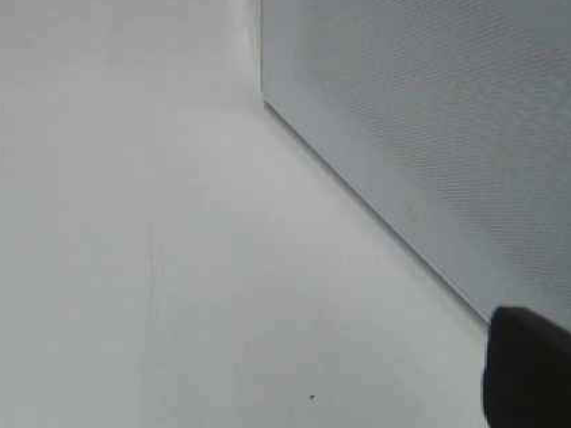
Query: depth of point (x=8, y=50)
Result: Its depth is about 0.602 metres.
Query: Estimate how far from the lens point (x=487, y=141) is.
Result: 0.350 metres.
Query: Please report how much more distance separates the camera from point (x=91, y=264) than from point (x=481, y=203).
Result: My estimate is 0.069 metres.
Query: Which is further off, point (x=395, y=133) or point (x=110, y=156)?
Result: Point (x=110, y=156).
